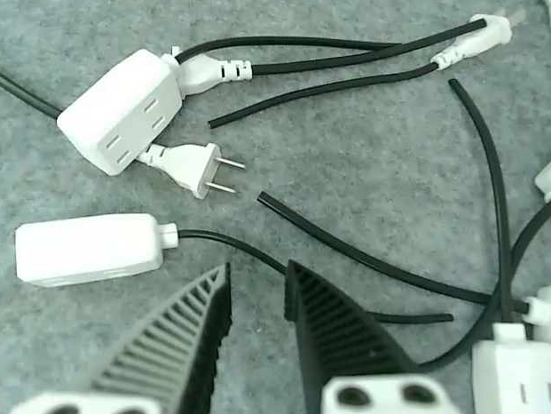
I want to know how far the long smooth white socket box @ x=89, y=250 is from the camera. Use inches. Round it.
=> 6 inches
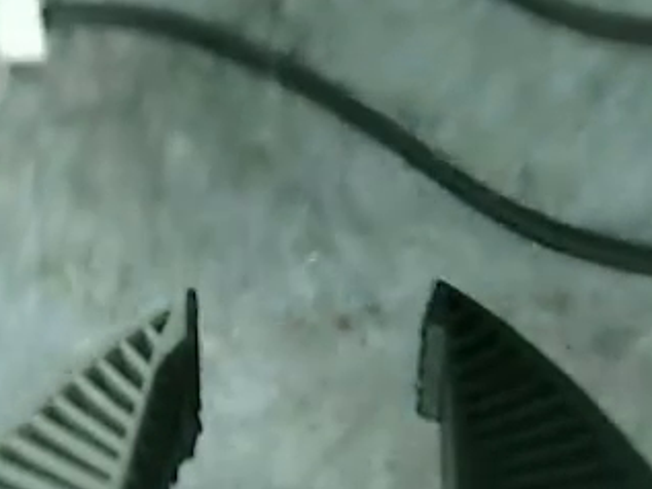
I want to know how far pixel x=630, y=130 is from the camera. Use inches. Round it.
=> 5 inches
